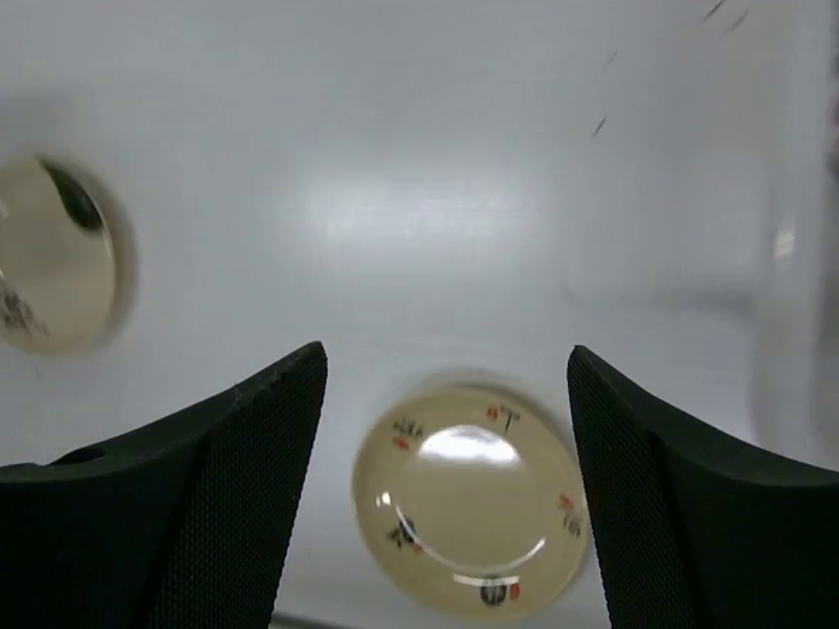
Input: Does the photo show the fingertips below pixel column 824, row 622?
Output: no
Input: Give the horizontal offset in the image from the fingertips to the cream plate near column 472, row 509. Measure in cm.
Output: 0.9 to the right
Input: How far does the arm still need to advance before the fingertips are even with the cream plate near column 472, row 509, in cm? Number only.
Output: 3.7
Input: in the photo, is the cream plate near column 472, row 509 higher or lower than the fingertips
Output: lower
